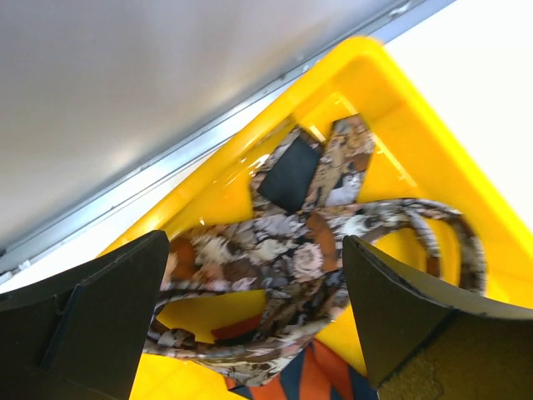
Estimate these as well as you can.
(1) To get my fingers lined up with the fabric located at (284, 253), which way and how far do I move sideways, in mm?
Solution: Right by 17mm.
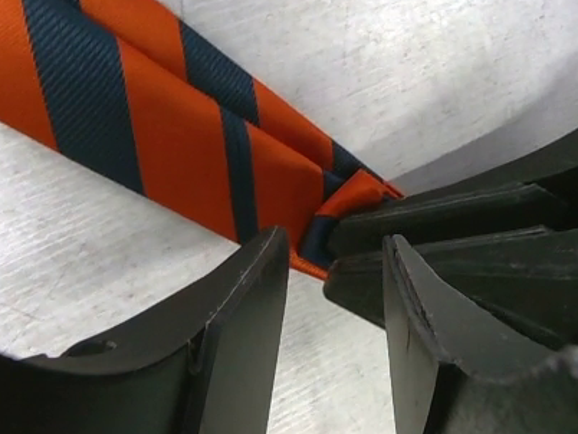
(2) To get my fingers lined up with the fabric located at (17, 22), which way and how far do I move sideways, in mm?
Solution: Left by 74mm.
